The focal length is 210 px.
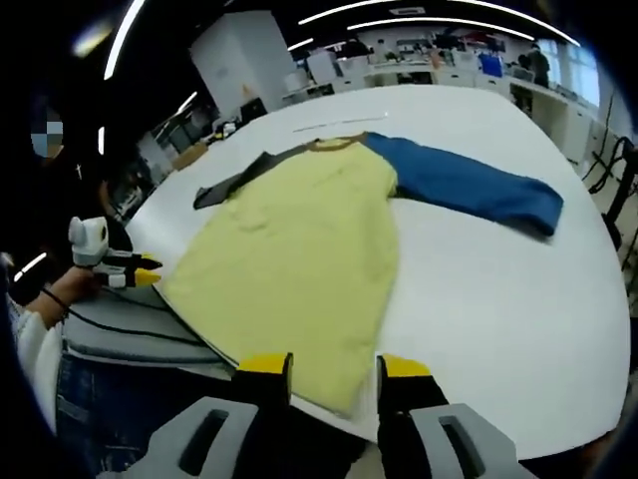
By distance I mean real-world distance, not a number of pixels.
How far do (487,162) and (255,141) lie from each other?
743 mm

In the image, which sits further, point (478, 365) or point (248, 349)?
point (248, 349)

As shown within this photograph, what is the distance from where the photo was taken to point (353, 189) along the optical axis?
0.263m

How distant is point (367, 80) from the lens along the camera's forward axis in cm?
173.6

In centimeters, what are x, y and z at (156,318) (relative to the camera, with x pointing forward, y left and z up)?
(23.7, 27.0, -9.8)

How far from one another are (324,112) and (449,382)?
806mm

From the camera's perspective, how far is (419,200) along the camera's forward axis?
225 millimetres

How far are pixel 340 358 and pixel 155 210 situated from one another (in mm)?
1100

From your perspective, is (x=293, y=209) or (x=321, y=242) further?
(x=293, y=209)

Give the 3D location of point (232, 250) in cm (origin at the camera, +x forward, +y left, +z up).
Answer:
(27.7, 13.6, 0.7)

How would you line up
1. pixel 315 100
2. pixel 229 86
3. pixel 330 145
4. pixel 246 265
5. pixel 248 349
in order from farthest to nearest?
pixel 229 86
pixel 315 100
pixel 330 145
pixel 246 265
pixel 248 349

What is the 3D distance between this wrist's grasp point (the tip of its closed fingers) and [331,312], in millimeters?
42

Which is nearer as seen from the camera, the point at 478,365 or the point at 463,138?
the point at 478,365

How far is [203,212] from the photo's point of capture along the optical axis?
426 mm

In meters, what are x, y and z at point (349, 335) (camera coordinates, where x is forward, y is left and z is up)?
(0.151, -0.015, -0.060)

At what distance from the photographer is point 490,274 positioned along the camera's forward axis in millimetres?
133

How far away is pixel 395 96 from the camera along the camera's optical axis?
1.873ft

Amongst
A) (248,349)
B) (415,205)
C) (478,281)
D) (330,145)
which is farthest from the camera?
(330,145)

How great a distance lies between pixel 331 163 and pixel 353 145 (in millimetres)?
67

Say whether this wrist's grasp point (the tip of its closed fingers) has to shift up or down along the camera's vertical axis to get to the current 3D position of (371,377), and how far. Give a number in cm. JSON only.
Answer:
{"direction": "down", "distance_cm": 2.9}

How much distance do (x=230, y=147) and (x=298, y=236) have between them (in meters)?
0.853

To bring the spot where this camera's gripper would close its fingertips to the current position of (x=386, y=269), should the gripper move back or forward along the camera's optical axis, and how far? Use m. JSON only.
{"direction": "forward", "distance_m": 0.044}

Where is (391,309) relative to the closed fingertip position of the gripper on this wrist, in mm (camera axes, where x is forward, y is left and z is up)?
(24, -35, 15)

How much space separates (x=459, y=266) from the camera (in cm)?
14.8

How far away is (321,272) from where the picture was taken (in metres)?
0.195

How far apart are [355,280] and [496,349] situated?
0.422 ft

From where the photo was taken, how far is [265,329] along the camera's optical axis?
0.590ft
